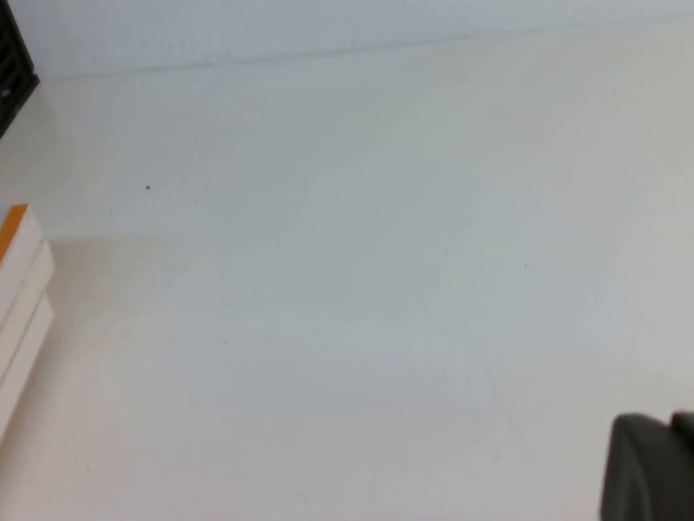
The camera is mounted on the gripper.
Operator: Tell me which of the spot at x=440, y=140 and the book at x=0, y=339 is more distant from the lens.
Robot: spot at x=440, y=140
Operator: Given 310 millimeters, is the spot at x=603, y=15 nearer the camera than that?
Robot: No.
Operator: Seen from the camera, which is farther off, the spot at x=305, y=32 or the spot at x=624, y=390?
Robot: spot at x=305, y=32
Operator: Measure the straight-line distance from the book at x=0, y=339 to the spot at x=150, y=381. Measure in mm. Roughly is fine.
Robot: 66
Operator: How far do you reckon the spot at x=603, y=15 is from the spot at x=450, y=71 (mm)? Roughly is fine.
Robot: 127
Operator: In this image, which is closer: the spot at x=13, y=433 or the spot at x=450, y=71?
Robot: spot at x=13, y=433
